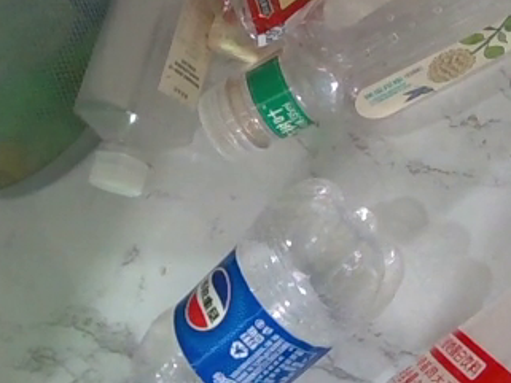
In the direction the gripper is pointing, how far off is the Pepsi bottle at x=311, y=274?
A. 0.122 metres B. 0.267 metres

A. 0.122 metres

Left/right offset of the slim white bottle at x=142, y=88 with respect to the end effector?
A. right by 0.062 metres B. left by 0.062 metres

B. left by 0.062 metres

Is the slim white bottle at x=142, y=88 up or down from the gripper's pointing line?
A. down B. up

A. down

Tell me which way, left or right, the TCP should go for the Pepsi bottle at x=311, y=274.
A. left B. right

B. right

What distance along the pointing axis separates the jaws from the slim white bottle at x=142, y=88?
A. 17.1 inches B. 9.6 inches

B. 9.6 inches

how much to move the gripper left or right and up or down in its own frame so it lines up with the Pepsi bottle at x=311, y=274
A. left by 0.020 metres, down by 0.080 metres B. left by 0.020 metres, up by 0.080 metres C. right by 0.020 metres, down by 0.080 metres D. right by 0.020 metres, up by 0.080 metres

C. right by 0.020 metres, down by 0.080 metres

